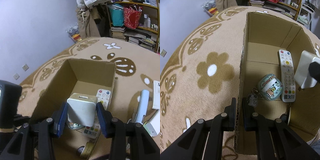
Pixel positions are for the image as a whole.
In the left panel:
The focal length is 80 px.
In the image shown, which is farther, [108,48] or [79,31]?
[79,31]

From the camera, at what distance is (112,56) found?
354 mm

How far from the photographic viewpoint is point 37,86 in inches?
14.71

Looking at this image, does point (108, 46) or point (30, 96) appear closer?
point (30, 96)

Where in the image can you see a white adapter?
(156, 123)

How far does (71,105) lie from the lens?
11.6cm

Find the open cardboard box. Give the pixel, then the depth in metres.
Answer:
(58, 80), 0.217 metres

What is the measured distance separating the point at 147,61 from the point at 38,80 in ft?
1.824

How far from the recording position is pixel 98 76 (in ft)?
0.807

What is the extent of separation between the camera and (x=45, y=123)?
0.226 feet

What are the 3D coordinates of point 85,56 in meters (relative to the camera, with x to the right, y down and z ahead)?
(0.028, -0.122, 0.411)

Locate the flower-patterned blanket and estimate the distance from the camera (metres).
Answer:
(128,77), 0.262 metres

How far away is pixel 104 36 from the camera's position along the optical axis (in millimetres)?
1123

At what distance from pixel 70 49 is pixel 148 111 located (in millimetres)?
561

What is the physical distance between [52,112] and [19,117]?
97mm

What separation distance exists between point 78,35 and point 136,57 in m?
1.058

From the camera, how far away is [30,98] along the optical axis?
13.08 inches

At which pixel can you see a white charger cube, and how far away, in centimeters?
(81,110), 11.4 centimeters

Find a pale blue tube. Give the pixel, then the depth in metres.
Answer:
(142, 105), 0.174 metres

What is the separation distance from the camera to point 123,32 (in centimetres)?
85.1

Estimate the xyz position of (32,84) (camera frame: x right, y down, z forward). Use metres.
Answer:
(-0.269, 0.023, 0.408)

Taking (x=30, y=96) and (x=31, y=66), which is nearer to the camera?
(x=30, y=96)
